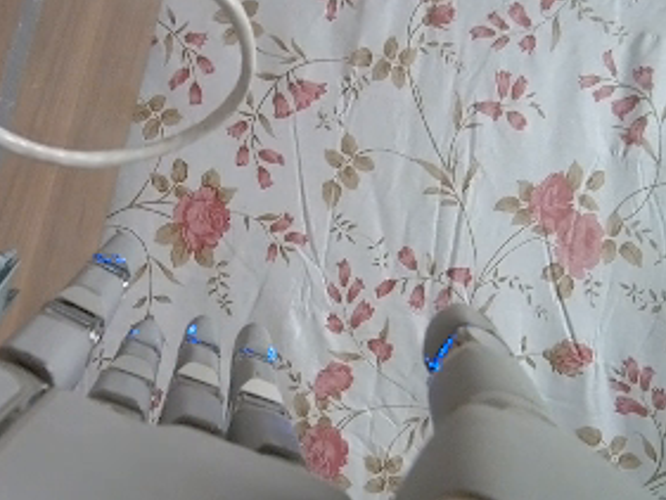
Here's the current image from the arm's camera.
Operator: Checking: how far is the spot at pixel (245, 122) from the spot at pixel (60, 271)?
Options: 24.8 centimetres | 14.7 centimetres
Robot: 24.8 centimetres
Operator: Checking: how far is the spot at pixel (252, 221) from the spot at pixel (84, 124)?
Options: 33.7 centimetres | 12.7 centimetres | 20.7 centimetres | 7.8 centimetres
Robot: 20.7 centimetres
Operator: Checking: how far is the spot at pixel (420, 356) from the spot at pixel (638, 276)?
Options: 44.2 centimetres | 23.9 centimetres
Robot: 23.9 centimetres
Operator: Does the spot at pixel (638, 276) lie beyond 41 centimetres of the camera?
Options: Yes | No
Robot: Yes
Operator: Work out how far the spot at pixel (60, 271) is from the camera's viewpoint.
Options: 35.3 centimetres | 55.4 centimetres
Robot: 35.3 centimetres
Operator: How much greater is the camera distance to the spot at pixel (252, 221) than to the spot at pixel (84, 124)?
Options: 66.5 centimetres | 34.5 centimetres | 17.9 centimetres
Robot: 17.9 centimetres
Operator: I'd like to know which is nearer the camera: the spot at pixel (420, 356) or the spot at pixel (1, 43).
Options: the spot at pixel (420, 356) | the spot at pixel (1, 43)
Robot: the spot at pixel (1, 43)
